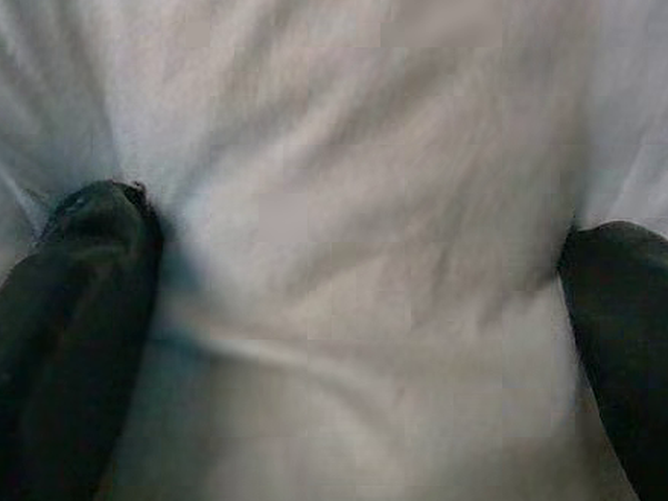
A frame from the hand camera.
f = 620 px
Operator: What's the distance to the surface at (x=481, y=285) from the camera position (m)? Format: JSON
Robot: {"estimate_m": 0.092}
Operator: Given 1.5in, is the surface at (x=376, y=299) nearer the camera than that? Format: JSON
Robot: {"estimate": false}
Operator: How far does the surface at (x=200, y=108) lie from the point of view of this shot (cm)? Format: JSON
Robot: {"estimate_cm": 8.3}
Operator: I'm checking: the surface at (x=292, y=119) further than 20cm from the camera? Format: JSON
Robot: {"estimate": false}
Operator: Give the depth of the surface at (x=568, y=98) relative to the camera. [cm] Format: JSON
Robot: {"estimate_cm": 9.2}
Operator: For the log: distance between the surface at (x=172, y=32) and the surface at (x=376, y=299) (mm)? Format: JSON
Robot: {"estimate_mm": 46}
